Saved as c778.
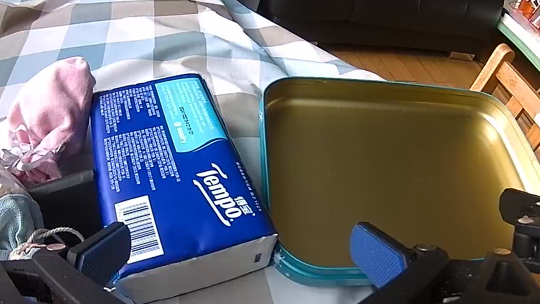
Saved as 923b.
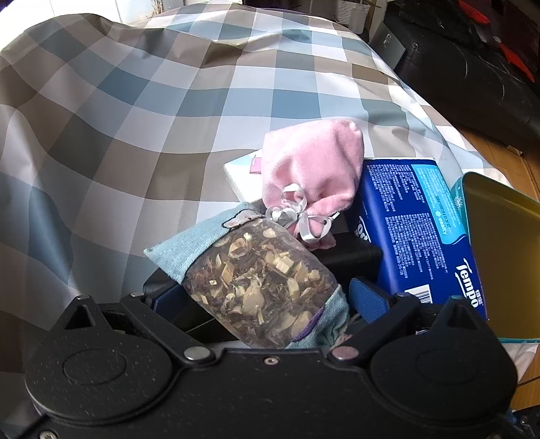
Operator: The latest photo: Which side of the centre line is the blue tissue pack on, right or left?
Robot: Right.
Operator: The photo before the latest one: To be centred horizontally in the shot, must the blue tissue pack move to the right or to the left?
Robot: Right.
